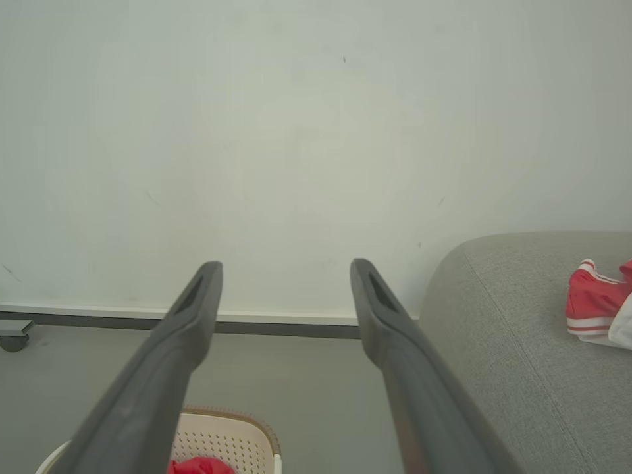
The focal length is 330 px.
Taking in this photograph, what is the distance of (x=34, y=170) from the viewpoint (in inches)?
24.95

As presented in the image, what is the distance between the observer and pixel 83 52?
542 mm

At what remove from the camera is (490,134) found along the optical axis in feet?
1.796

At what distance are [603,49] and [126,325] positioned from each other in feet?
3.513

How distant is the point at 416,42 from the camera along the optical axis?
505 millimetres

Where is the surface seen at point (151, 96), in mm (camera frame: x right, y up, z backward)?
(-287, 245, -563)

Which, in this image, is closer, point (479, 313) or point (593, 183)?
point (479, 313)

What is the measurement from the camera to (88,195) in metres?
0.647

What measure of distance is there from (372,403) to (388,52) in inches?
23.58

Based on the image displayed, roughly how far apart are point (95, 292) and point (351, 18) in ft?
2.581

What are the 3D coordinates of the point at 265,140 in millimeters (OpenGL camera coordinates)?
(-89, 170, -580)

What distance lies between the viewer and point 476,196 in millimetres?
590

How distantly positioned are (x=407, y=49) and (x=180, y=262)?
583 mm

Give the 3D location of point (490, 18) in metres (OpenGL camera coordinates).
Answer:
(0.248, 0.311, -0.485)

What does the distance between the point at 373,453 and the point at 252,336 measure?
37.6 cm

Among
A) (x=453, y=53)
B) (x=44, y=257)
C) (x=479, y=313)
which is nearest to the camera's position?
(x=479, y=313)

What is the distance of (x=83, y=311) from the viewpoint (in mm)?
767

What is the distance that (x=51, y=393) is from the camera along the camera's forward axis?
2.036ft

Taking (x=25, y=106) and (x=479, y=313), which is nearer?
(x=479, y=313)

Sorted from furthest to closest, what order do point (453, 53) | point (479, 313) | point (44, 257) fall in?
point (44, 257) > point (453, 53) > point (479, 313)

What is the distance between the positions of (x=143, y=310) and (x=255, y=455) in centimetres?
48.0

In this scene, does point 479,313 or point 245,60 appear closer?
point 479,313

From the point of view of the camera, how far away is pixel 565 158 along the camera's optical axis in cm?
55.2
